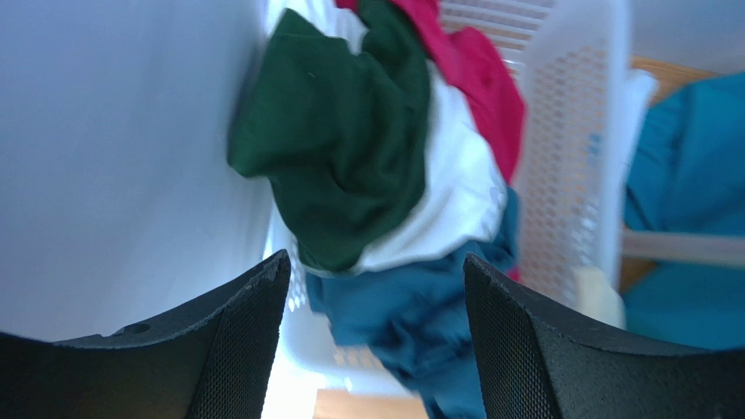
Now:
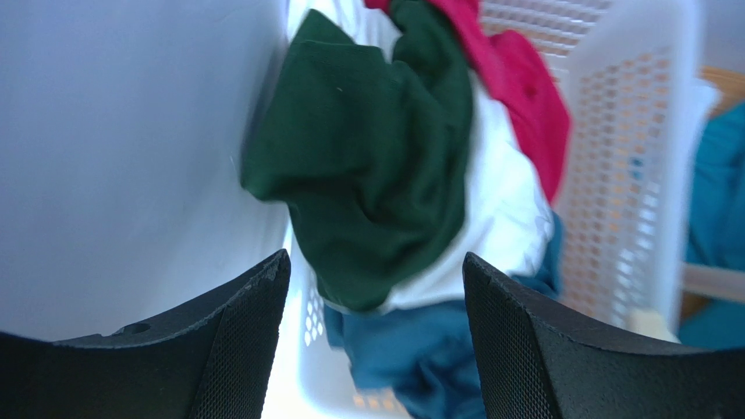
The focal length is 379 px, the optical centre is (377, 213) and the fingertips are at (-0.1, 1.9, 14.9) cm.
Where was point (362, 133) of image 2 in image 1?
[332, 114]
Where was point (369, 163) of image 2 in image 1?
[339, 138]
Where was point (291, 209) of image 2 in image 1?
[272, 183]
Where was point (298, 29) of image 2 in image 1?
[275, 27]
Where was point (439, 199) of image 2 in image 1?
[401, 170]
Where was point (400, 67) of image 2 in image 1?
[364, 57]
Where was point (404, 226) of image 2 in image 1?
[371, 193]
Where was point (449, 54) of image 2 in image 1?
[408, 47]
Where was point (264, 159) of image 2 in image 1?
[248, 138]
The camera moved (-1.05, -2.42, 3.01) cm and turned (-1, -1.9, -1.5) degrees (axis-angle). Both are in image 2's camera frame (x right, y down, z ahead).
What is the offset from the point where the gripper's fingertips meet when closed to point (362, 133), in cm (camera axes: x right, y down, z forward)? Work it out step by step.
Same point in image 1: (332, 114)
Lens distortion: small
Corrected for the turn = (332, 114) rotated by (1, 1.9, 1.5) degrees = (347, 106)
Disparity in y = 106 − 133 = -27 px
Pixels from centre = 106 − 213 = -107 px
Depth = (focal length × move down − pixels from centre × move ahead) ÷ disparity = (379 × (-2.42) − (-107) × 3.01) ÷ (-27) = (-917.18 − (-322.07)) ÷ (-27) = -595.11 ÷ (-27) = 22.0 cm
Right of the camera = (x − centre x) × depth ÷ focal length = (362 − 377) × 22.0 ÷ 379 = -0.9 cm
Down from the camera = (y − centre y) × depth ÷ focal length = (133 − 213) × 22.0 ÷ 379 = -4.6 cm
From the fingertips = (right, down, depth) − fingertips = (-0.9, -4.6, 22.0) − (-0.1, 1.9, 14.9) = (-0.8, -6.5, 7.1) cm
If I closed now, would that point be between the fingertips? no
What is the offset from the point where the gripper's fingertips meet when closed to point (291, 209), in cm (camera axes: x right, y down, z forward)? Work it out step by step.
Same point in image 1: (272, 183)
Lens distortion: small
Corrected for the turn = (272, 183) rotated by (1, 1.9, 1.5) degrees = (286, 174)
Disparity in y = 174 − 209 = -35 px
Pixels from centre = 174 − 213 = -39 px
Depth = (focal length × move down − pixels from centre × move ahead) ÷ disparity = (379 × (-2.42) − (-39) × 3.01) ÷ (-35) = (-917.18 − (-117.39)) ÷ (-35) = -799.79 ÷ (-35) = 22.9 cm
Right of the camera = (x − centre x) × depth ÷ focal length = (291 − 377) × 22.9 ÷ 379 = -5.2 cm
Down from the camera = (y − centre y) × depth ÷ focal length = (209 − 213) × 22.9 ÷ 379 = -0.2 cm
From the fingertips = (right, down, depth) − fingertips = (-5.2, -0.2, 22.9) − (-0.1, 1.9, 14.9) = (-5.1, -2.1, 8.0) cm
If I closed now, would that point be between the fingertips? no
